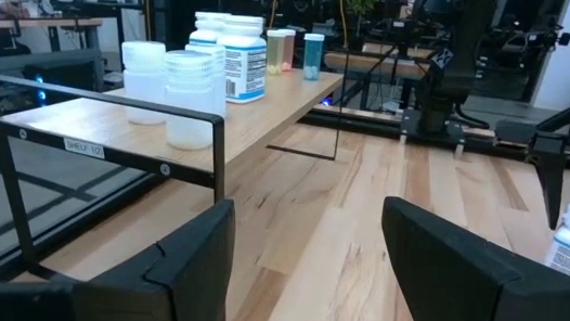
Which one is more in the foreground, the shelf @ column 142, row 128 or the point at column 281, row 118?
Looks like the shelf @ column 142, row 128.
how far is the point at column 484, row 143 from the shelf @ column 142, row 128 in real life
The distance is about 654 millimeters.
How far from the camera would you say the point at column 235, row 165 is?
About 234 millimeters from the camera.
Please tell me whether the point at column 159, row 10 or the point at column 234, row 306 is farther from the camera.
The point at column 159, row 10 is deeper.
Which of these is closer to the viewer: the point at column 505, row 138 or the point at column 484, row 143?
Should be the point at column 505, row 138.
distance from camera to the point at column 163, row 271?
Roughly 62 millimeters from the viewpoint.
What is the true 3D distance from the point at column 159, row 10 to the point at column 281, row 118?
Around 4394 millimeters, point to point.
